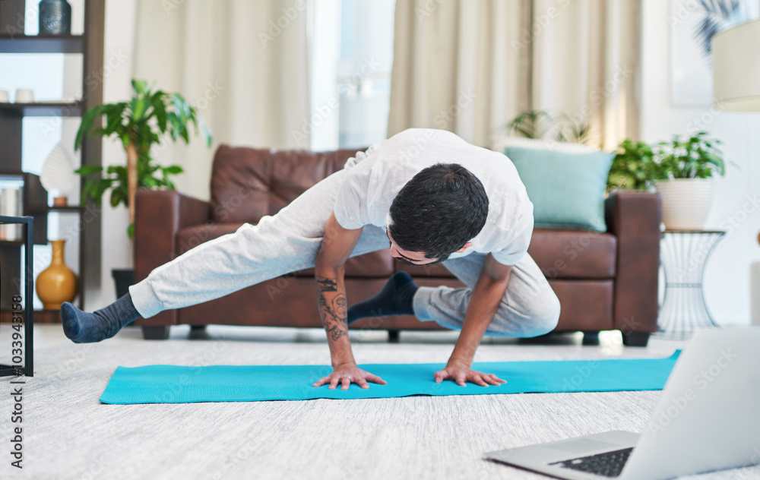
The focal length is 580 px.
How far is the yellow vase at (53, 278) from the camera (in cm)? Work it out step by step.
Edge pixels: (51, 240), (70, 301)
Physical size ≈ 34.6 cm
Apparent size = √((70 - 51)² + (301 - 240)²) = 64 px
Depth = focal length × physical size / apparent size = 580 × 34.6 / 64 = 313.6 cm
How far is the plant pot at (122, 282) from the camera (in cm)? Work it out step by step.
Edge pixels: (117, 268), (117, 299)
Physical size ≈ 14.2 cm
Apparent size = 299 - 268 = 31 px
Depth = focal length × physical size / apparent size = 580 × 14.2 / 31 = 265.7 cm
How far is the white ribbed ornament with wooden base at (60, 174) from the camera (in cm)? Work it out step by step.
Edge pixels: (60, 142), (56, 206)
Physical size ≈ 36.8 cm
Apparent size = √((60 - 56)² + (206 - 142)²) = 64 px
Depth = focal length × physical size / apparent size = 580 × 36.8 / 64 = 333.5 cm
